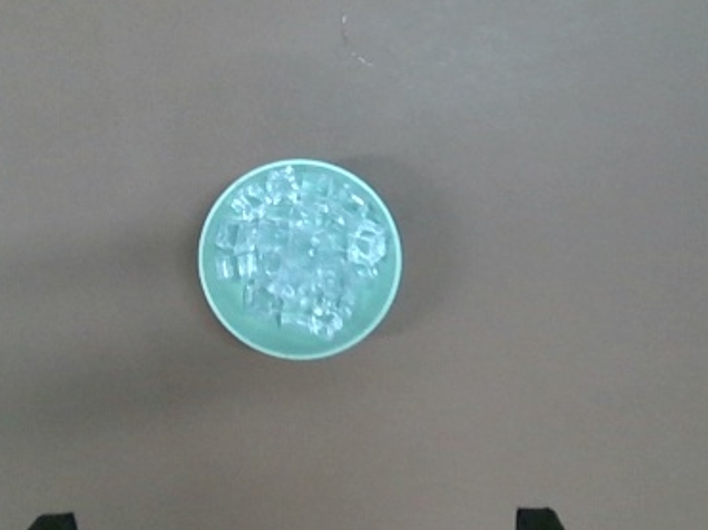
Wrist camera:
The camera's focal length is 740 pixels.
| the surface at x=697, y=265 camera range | 546 mm |
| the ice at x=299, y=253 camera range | 508 mm |
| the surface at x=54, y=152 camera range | 525 mm |
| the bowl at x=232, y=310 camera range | 505 mm |
